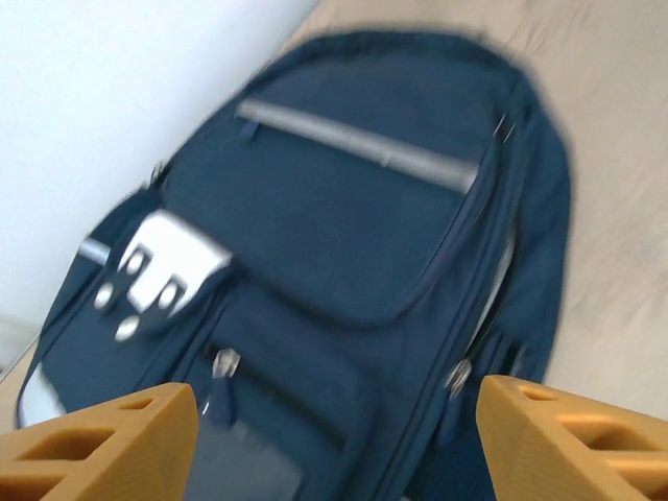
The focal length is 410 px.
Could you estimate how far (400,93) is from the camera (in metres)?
0.275

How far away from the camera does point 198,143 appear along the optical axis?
1.230 feet

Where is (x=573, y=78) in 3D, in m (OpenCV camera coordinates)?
(0.200, -0.141, 0.334)

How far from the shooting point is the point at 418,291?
8.03 inches

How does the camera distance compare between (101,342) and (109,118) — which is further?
(109,118)

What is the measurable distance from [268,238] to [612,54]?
1.036 feet

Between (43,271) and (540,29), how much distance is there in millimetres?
635

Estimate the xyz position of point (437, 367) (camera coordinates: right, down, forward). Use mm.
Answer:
(52, 57, 197)

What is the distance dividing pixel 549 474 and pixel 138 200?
0.388 m

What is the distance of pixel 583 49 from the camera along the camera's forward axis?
1.128 feet

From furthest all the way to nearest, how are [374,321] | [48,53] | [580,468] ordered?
[48,53] > [374,321] > [580,468]

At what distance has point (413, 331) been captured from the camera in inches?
8.04

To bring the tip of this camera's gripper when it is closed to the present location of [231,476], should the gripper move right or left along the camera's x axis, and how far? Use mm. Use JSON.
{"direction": "left", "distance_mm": 53}

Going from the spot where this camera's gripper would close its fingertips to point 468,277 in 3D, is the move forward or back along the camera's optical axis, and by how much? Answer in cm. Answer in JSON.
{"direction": "forward", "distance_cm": 11.4}

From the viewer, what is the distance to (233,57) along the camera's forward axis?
1.985 ft

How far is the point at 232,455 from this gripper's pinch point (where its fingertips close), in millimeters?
149

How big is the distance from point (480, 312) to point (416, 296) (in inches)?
1.42

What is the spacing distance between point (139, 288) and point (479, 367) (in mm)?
238

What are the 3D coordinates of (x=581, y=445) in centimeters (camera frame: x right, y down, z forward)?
(3.8, 3.0, 6.2)

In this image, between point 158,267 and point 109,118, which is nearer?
point 158,267

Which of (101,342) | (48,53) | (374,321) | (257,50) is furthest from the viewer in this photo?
(257,50)

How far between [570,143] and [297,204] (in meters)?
0.211

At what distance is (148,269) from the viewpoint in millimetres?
304

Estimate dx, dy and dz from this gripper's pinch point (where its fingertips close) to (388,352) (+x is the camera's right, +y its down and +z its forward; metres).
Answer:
(0.027, 0.016, 0.112)

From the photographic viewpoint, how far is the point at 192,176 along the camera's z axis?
1.121 feet

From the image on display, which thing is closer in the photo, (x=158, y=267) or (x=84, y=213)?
(x=158, y=267)

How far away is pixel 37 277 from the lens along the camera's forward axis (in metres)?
0.528
